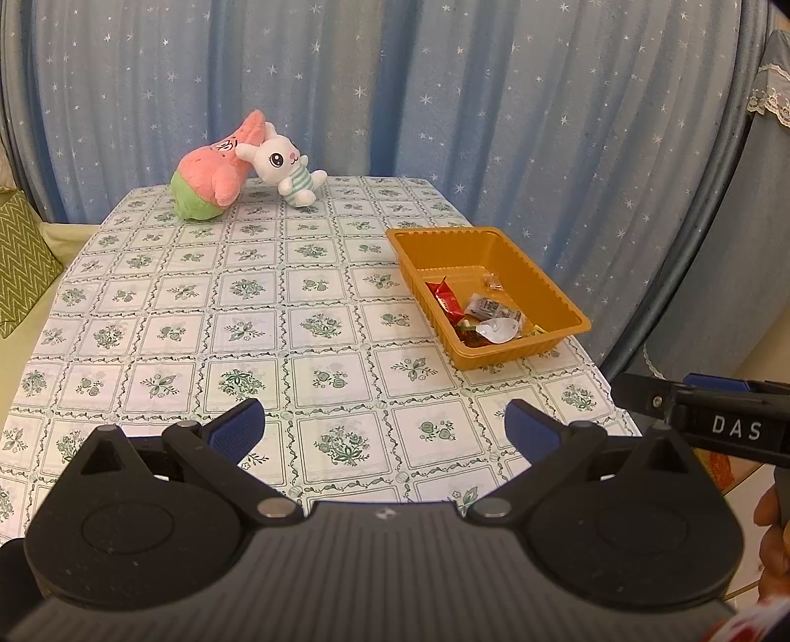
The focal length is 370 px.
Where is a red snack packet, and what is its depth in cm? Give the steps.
Location: (440, 291)
Edge pixels: (436, 283), (458, 321)
Span in the image = sqrt((458 - 436)^2 + (321 - 283)^2) = 44 px
Physical span: about 5.6 cm
Distance = focal length * physical span / span in the image = 370 * 5.6 / 44 = 47.1 cm
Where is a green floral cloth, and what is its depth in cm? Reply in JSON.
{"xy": [174, 319], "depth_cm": 43.4}
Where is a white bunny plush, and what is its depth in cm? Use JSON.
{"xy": [278, 163], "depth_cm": 63.3}
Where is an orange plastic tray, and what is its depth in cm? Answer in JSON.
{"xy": [459, 255], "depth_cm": 60.4}
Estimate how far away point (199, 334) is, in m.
0.42
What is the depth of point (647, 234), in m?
1.01
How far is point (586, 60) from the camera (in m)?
0.68
